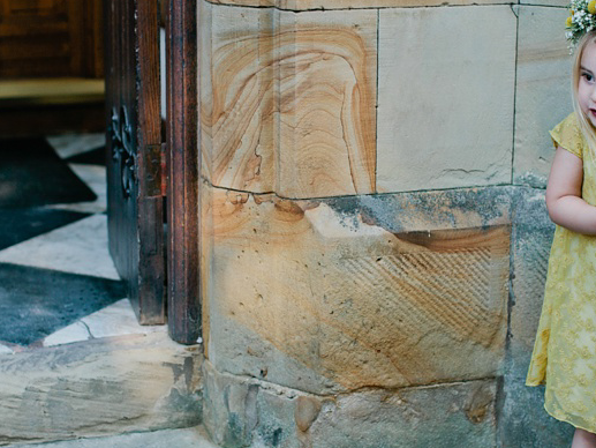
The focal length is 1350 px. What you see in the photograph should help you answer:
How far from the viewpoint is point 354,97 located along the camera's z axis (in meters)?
3.00

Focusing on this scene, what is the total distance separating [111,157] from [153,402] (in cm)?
89

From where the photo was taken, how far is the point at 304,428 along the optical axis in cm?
319

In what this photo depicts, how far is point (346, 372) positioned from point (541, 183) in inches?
24.9

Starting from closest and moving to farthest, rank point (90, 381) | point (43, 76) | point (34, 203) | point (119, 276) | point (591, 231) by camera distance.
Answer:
point (591, 231)
point (90, 381)
point (119, 276)
point (34, 203)
point (43, 76)

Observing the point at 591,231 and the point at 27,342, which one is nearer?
the point at 591,231

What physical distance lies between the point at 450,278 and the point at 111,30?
1331 millimetres

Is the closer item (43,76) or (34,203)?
(34,203)

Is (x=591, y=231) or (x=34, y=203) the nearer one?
(x=591, y=231)

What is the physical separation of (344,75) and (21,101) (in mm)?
3192

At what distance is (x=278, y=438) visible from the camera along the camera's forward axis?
324 centimetres

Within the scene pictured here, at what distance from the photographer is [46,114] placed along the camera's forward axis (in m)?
5.94

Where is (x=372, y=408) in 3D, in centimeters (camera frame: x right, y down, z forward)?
(18, 44, 319)

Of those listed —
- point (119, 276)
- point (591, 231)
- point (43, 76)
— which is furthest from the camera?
point (43, 76)

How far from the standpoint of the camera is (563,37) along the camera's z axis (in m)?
3.04

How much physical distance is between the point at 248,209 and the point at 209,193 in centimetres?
12

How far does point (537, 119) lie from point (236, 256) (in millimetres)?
769

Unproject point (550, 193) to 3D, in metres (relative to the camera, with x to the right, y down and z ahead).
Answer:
(0.54, -0.06, 2.85)

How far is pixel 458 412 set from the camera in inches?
128

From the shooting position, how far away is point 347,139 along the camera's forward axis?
3.02 m

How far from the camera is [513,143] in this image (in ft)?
10.3

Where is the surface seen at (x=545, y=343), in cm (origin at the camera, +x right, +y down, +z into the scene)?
(55, 27, 298)

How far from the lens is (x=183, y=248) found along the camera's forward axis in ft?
11.0
